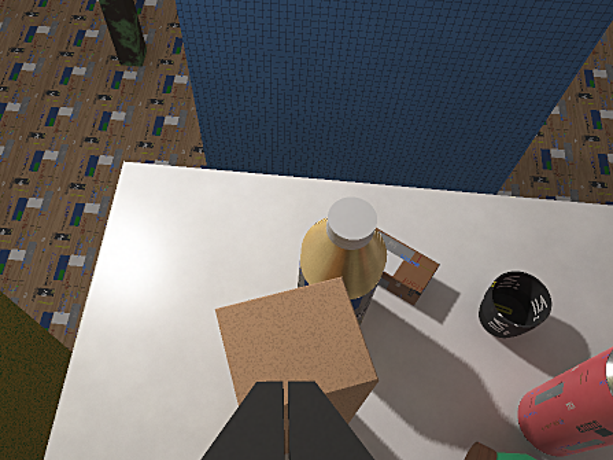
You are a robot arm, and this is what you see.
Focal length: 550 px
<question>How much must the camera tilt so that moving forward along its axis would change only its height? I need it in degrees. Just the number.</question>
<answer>30</answer>
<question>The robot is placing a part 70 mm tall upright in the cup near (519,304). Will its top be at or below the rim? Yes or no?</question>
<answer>No</answer>
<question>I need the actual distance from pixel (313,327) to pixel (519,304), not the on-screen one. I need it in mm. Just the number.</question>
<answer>274</answer>
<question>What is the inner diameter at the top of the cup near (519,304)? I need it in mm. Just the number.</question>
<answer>44</answer>
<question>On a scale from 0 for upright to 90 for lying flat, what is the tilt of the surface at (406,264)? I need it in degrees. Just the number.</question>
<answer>90</answer>
